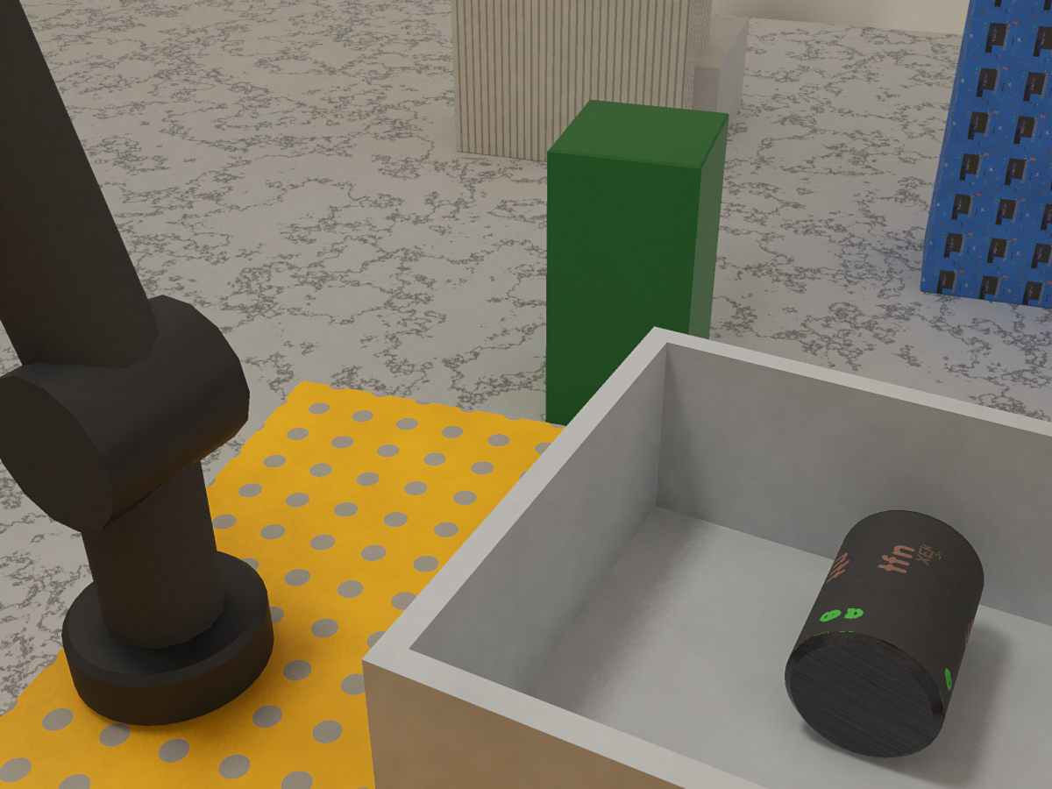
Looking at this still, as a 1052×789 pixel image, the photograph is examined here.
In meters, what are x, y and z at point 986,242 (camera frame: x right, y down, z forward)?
(1.029, -0.340, 2.687)

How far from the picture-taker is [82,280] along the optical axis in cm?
50.9

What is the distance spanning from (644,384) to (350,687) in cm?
22.6

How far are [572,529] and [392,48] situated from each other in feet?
13.38

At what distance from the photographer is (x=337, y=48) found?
14.551ft

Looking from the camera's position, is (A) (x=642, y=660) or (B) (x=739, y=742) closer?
(B) (x=739, y=742)

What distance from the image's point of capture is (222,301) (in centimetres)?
277.2

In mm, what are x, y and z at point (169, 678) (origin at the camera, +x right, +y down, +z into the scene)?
(-173, 138, 583)

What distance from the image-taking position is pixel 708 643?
644 millimetres

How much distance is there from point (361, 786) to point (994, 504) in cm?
35.5

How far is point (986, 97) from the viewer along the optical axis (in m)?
2.53

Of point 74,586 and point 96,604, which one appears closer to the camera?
point 96,604

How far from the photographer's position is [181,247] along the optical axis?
9.882 feet

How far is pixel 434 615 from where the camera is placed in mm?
493

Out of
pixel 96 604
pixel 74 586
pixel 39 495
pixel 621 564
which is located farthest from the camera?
pixel 74 586

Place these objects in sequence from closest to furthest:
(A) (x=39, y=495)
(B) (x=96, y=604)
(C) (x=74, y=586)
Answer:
(A) (x=39, y=495), (B) (x=96, y=604), (C) (x=74, y=586)

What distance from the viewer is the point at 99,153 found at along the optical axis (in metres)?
3.55

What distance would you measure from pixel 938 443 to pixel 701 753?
8.05 inches

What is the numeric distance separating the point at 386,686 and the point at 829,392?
0.993ft

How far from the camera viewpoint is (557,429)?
822 millimetres

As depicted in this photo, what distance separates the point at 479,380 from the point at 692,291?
21.99 inches

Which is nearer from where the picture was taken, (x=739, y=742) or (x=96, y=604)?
(x=739, y=742)

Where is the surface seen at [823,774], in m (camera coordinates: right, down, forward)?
(0.141, 0.180, 0.570)
